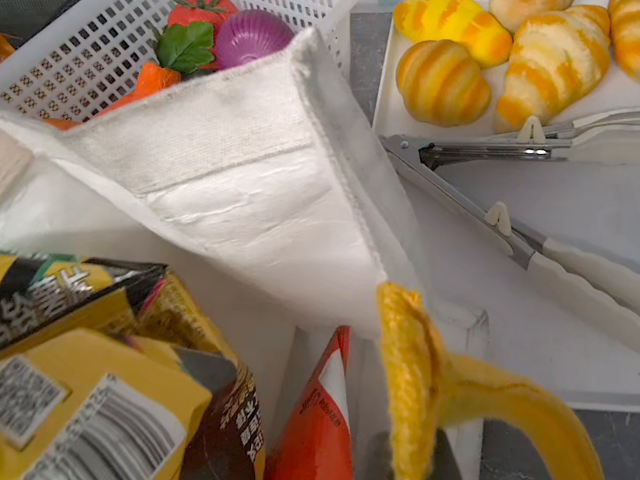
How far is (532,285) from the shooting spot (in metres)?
0.321

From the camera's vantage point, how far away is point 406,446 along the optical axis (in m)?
0.082

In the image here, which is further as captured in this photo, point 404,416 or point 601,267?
point 601,267

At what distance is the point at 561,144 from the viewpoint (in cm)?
33.2

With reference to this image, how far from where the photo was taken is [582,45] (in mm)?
350

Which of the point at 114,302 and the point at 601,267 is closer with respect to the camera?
the point at 114,302

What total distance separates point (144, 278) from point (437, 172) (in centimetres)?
24.9

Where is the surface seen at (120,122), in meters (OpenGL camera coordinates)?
(-0.068, 0.040, -0.190)

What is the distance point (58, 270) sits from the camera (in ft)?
0.673

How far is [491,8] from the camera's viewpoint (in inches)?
16.61

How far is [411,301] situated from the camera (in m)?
0.095

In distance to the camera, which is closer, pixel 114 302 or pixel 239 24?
pixel 114 302

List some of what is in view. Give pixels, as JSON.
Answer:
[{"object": "yellow-and-dark snack packet", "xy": [18, 411]}, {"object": "yellow handle", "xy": [560, 451]}]

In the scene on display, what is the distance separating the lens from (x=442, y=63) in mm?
384

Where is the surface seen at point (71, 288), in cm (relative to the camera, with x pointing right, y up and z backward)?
(-8.6, -1.5, -20.3)

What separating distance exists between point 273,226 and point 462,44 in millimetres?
302

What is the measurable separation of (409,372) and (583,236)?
29.0cm

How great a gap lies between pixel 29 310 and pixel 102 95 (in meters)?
0.377
